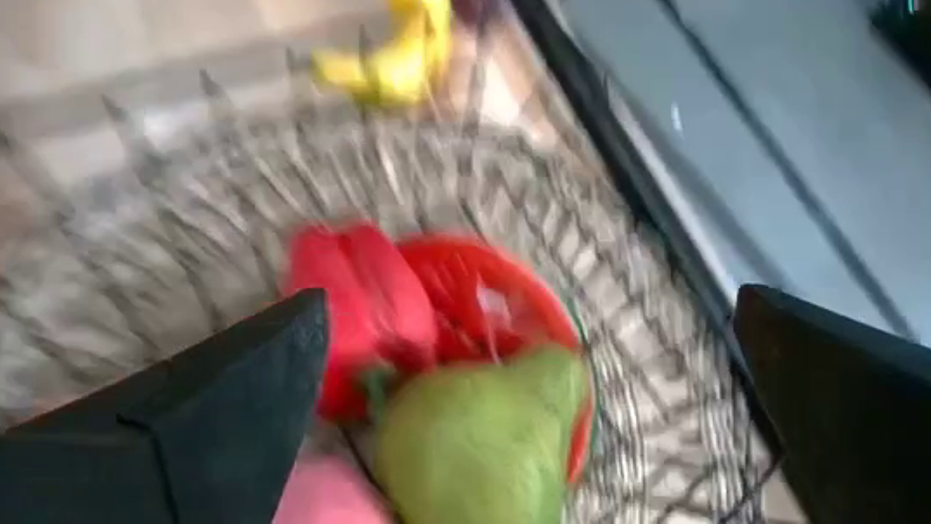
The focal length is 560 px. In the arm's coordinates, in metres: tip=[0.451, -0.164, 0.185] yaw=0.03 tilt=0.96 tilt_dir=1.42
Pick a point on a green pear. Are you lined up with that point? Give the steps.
Green pear: at (479, 420)
Where the gripper would land if it went straight down: (439, 427)
Offset right in the picture ≈ 0.014 m
Offset up in the picture ≈ 0.004 m
Picture right, in the arm's axes = (cos(yaw), sin(yaw)) = (cos(0.03), sin(0.03)) = (1.000, 0.030)
Picture up, in the arm's axes = (-sin(yaw), cos(yaw)) = (-0.030, 1.000)
Move = offset right × picture right + offset up × picture up = 0.014 × (1.000, 0.030) + 0.004 × (-0.030, 1.000) = (0.014, 0.004) m
Goal = tip + move = (0.451, -0.164) + (0.014, 0.004) = (0.465, -0.160) m
Length of the move = √(0.014² + 0.004²) = 0.015 m
Lined up (within 0.02 m)? 0.015 < 0.02, so yes
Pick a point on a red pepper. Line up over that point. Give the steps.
Red pepper: at (347, 262)
Where the gripper would land if it went straight down: (439, 427)
Offset right in the picture ≈ -0.039 m
Offset up in the picture ≈ 0.064 m
Picture right, in the arm's axes = (cos(yaw), sin(yaw)) = (cos(0.03), sin(0.03)) = (1.000, 0.030)
Picture up, in the arm's axes = (-sin(yaw), cos(yaw)) = (-0.030, 1.000)
Move = offset right × picture right + offset up × picture up = -0.039 × (1.000, 0.030) + 0.064 × (-0.030, 1.000) = (-0.041, 0.063) m
Goal = tip + move = (0.451, -0.164) + (-0.041, 0.063) = (0.410, -0.101) m
Length of the move = √((-0.041)² + 0.063²) = 0.075 m
Already lined up (within 0.02 m)? 0.075 ≥ 0.02, so no
